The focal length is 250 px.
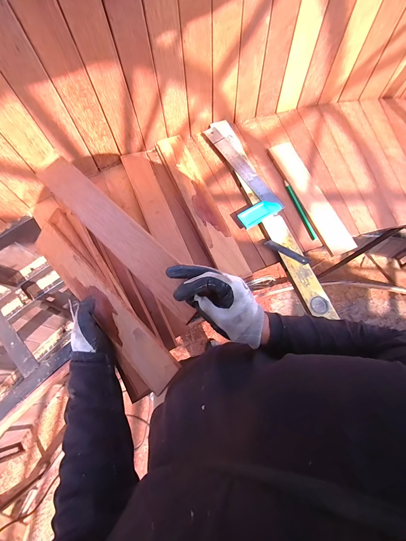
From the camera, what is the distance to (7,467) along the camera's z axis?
3.721ft

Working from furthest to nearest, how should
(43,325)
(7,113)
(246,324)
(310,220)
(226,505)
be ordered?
(43,325) → (310,220) → (7,113) → (246,324) → (226,505)

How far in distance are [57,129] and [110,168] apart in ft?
0.49

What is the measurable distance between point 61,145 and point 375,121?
838 millimetres

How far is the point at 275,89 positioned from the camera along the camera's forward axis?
67.5 centimetres

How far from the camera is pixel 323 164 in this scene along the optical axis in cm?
66.9

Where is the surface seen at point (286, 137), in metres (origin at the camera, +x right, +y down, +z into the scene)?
(0.230, -0.368, 0.699)

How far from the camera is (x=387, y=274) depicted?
1503 millimetres

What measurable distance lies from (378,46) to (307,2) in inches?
9.68

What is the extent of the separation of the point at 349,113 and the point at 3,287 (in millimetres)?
1143

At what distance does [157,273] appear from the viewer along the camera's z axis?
39.9 cm

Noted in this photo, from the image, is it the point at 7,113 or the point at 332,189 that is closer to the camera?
the point at 7,113

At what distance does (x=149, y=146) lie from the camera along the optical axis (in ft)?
2.21

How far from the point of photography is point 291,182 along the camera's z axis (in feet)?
2.08

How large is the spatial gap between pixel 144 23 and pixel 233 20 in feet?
0.61

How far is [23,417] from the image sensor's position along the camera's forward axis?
117.0cm

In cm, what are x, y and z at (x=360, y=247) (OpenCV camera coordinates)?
(82.2, -11.8, 132.0)

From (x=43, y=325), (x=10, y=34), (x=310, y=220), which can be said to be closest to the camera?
(x=10, y=34)

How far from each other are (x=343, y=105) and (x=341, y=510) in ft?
3.03

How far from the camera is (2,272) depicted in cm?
74.0

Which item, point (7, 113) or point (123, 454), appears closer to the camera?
point (123, 454)

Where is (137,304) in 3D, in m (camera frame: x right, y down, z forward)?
(-0.130, 0.067, 0.503)

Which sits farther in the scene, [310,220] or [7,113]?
[310,220]
